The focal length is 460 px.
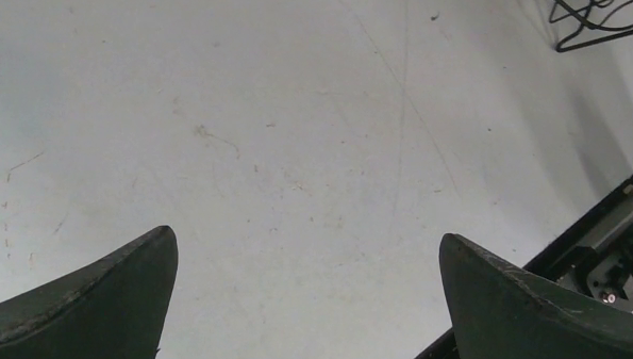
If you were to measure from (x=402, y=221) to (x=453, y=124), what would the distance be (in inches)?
4.05

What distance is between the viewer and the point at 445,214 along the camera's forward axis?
1.376ft

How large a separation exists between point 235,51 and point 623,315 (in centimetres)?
33.1

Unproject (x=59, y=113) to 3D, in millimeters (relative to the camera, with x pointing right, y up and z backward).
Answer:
(-184, 47, -323)

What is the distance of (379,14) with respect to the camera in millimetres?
404

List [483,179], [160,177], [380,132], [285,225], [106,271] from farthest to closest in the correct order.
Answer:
[483,179]
[380,132]
[285,225]
[160,177]
[106,271]

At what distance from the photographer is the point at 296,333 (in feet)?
1.224

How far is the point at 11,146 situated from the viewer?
313 mm

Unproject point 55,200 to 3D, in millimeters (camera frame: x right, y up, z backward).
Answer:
(-185, -15, -321)

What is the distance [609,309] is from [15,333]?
0.104m

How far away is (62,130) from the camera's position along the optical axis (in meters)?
0.323

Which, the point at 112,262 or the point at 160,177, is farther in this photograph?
the point at 160,177

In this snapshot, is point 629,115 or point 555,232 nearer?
point 555,232

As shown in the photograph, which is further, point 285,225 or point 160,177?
point 285,225

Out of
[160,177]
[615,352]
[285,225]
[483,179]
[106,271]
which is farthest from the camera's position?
[483,179]

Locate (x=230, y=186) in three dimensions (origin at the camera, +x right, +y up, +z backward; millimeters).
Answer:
(-68, -6, -359)

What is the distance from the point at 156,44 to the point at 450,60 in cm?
25.7

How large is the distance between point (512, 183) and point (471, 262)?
0.355 m

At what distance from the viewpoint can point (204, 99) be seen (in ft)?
1.164

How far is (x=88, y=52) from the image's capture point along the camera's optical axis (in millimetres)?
330

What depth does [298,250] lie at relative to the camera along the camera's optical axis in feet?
1.231

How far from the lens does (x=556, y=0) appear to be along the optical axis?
1.495 ft

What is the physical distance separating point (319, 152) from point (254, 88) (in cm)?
7.4
